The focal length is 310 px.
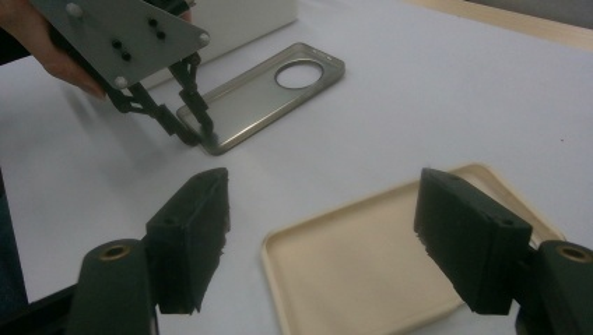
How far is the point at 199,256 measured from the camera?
0.072 metres

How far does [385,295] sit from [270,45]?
316 mm

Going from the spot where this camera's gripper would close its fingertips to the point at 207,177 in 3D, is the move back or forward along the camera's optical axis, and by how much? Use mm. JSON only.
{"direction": "back", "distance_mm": 24}

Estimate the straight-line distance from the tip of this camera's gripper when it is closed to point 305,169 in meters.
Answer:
0.129

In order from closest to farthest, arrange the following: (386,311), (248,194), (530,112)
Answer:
1. (386,311)
2. (248,194)
3. (530,112)

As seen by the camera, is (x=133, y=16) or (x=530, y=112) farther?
(x=530, y=112)

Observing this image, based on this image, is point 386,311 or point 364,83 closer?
point 386,311

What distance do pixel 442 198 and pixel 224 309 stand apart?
14.5 centimetres

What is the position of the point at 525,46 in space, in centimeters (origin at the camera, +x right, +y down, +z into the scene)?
(24.2, -12.8, 31.9)

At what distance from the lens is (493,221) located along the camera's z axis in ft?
0.220

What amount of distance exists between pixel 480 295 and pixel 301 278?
12.6 centimetres

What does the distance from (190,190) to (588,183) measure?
10.11 inches

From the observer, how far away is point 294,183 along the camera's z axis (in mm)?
233

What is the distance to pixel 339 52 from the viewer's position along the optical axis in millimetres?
351

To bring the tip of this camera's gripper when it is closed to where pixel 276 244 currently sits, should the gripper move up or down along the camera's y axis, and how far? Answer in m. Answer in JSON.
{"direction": "down", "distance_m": 0.045}

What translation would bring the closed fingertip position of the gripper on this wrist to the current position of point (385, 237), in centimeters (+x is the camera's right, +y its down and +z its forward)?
(4.9, 3.9, 8.3)

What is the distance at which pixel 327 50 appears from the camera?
1.167ft

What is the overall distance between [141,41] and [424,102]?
23.2 cm

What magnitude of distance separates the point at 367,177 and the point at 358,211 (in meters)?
0.031

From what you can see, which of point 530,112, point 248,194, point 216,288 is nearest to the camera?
point 216,288

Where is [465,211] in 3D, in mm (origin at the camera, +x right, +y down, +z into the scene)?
(42, 11, 76)

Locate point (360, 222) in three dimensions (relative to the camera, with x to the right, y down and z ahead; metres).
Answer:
(0.043, 0.037, 0.205)

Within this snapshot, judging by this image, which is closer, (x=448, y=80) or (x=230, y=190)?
(x=230, y=190)

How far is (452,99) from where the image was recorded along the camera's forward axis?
27.6 cm

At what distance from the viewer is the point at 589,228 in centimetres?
18.4

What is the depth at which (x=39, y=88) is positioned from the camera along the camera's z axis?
14.58 inches

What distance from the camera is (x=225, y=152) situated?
0.864 ft
